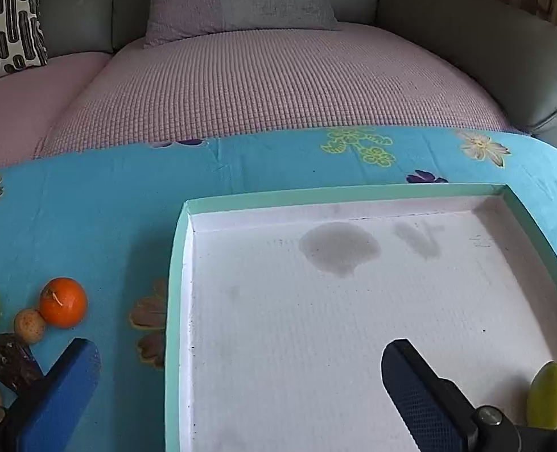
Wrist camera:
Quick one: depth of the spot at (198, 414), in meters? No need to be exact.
0.17 m
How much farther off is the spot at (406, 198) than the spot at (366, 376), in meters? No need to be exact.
0.09 m
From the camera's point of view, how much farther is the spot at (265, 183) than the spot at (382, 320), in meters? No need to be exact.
0.09 m
